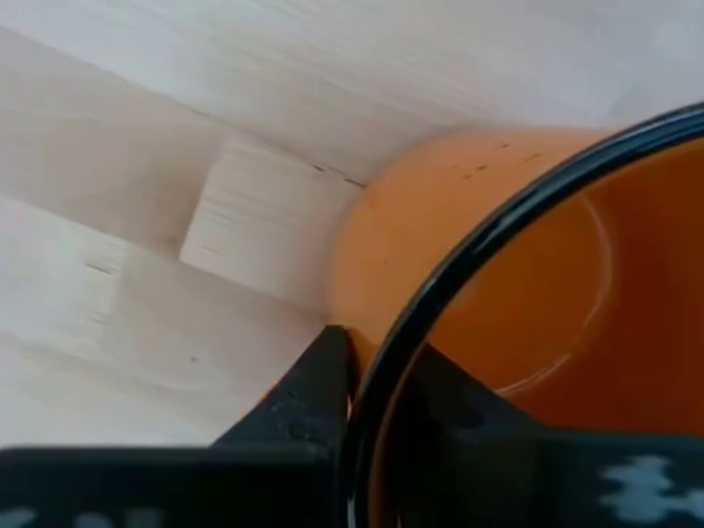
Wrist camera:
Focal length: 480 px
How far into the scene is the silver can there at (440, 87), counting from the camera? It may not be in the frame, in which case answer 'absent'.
absent

I need to know: is the orange mug at (534, 279) over 7 cm from the camera? It may not be in the frame, in which case answer 'absent'.
Yes.

